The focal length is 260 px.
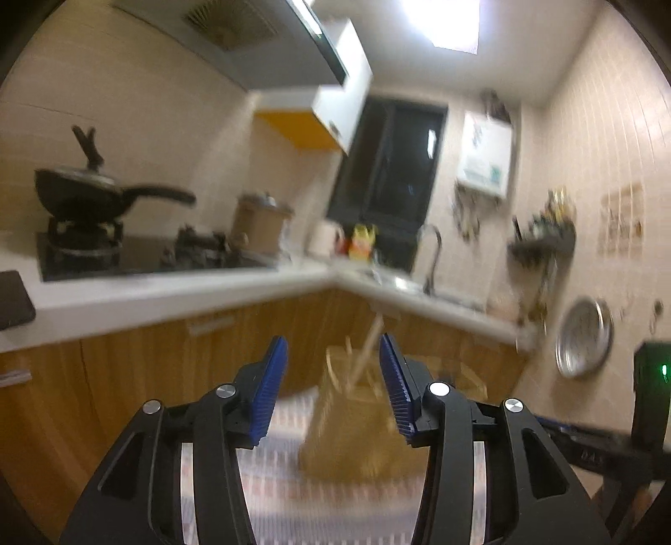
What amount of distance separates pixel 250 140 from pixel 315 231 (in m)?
0.690

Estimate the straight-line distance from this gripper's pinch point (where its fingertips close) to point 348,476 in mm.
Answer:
212

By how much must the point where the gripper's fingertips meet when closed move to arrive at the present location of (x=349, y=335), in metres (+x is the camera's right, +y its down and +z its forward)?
(0.066, 0.232, 1.075)

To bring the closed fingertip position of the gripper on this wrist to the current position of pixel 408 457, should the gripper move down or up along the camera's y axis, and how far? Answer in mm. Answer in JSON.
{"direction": "down", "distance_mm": 170}

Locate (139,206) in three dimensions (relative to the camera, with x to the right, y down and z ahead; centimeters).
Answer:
(-73.1, -26.9, 72.5)

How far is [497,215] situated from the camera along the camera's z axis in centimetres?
142.5

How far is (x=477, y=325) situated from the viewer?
3.307ft

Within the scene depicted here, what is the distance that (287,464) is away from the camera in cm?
24.6

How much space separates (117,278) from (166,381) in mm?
229

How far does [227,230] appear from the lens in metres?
1.240

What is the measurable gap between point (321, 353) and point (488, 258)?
1.203m

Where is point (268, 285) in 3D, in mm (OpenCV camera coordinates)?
(-180, 17, 670)

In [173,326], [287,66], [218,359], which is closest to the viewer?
[173,326]

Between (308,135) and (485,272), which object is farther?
(485,272)

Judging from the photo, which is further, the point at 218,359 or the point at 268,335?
the point at 268,335

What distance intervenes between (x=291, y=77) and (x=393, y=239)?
1.216m

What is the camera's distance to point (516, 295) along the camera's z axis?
112.4 centimetres

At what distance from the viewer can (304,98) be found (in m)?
0.978

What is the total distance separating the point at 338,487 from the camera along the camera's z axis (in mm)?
228

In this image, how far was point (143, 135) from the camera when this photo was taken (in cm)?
61.6

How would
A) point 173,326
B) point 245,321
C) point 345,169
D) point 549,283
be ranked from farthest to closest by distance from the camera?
point 345,169, point 549,283, point 245,321, point 173,326

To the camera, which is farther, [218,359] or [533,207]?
[533,207]

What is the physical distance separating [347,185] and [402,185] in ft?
1.320

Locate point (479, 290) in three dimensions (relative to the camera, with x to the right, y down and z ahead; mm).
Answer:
(939, 74, 1506)

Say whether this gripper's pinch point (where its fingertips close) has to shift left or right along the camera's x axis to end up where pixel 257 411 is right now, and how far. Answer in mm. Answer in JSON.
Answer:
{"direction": "left", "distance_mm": 24}

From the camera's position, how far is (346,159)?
1.807 m

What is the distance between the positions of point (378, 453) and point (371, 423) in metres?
0.055
